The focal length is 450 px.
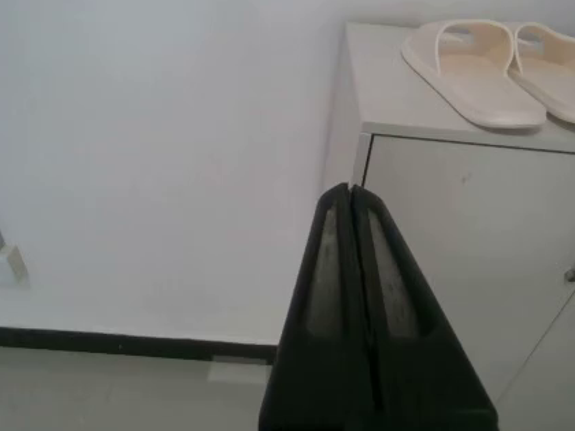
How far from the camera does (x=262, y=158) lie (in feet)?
2.120

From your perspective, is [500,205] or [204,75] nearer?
[500,205]

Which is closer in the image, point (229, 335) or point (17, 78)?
point (17, 78)

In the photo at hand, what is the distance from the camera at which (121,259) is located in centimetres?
77.4

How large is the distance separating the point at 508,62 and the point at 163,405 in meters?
0.817

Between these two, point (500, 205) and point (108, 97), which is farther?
point (108, 97)

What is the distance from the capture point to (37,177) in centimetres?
68.3

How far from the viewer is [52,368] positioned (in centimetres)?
89.6

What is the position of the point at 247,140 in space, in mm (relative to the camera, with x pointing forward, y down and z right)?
(632, -106, -56)

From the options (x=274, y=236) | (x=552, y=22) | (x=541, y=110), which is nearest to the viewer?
(x=541, y=110)

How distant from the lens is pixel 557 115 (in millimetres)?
339

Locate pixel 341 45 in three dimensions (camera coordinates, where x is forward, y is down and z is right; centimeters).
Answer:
(54.2, -20.7, 6.6)

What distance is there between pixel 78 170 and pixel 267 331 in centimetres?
44.9

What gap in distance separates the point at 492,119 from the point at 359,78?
0.115 meters

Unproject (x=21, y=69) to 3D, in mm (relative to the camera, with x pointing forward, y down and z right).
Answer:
(589, -188, -340)

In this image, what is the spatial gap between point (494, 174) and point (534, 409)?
15.69 inches

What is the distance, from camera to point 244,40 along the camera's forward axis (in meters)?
0.558

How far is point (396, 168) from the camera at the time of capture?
0.343m

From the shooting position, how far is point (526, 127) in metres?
0.334

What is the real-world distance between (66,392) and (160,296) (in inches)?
10.76

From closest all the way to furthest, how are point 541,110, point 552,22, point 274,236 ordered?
point 541,110 < point 552,22 < point 274,236

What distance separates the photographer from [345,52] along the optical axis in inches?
18.65

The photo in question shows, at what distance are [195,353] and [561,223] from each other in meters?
0.737
